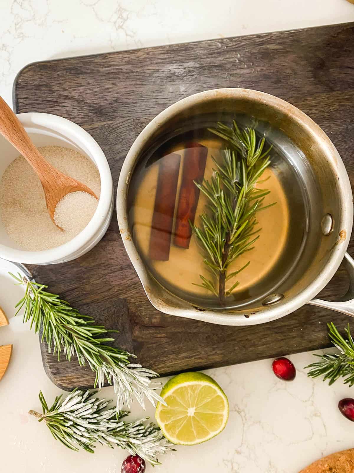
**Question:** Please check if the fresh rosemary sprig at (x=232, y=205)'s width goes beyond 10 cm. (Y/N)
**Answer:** N.

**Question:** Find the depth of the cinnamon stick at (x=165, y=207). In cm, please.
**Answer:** 38.1

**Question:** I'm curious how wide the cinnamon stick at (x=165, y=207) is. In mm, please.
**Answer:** 13

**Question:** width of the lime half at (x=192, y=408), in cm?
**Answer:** 5.1

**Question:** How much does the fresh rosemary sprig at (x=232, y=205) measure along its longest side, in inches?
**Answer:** 4.6

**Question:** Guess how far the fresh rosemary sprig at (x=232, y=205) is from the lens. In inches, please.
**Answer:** 14.9

